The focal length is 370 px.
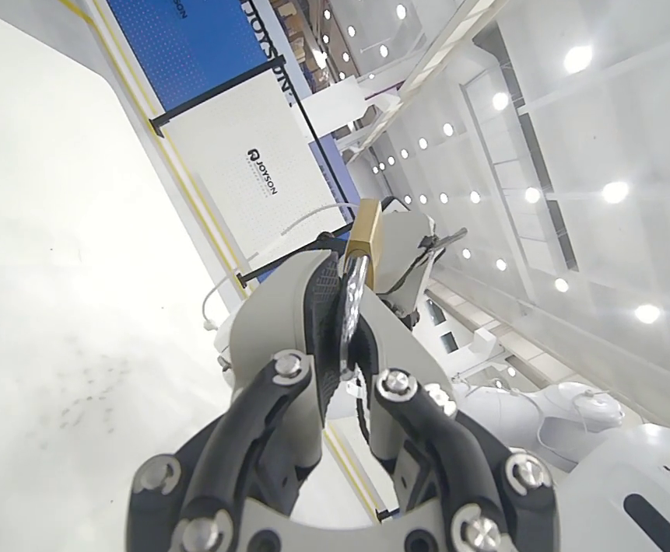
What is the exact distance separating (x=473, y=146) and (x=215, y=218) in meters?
5.063

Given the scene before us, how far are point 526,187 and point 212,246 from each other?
4.678 metres

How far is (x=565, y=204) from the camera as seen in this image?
4736 mm

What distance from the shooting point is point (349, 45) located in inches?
283.37

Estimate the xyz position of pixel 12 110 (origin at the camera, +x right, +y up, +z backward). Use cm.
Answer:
(-33.3, 17.0, -38.1)

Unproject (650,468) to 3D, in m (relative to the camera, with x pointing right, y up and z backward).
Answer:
(0.351, -0.214, -0.372)

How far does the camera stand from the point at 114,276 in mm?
426

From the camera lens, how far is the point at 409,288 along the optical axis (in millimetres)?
306

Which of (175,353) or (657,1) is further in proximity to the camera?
(657,1)

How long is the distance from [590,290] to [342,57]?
602.4 cm

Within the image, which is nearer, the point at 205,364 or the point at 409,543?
the point at 409,543

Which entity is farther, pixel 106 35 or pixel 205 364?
pixel 106 35

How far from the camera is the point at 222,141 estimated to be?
2.464m

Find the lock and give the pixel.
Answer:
[365, 235]

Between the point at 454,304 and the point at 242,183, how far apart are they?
23.376 ft

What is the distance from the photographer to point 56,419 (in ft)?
0.914

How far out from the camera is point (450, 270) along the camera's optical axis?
9194 mm

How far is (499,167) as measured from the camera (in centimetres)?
576.0
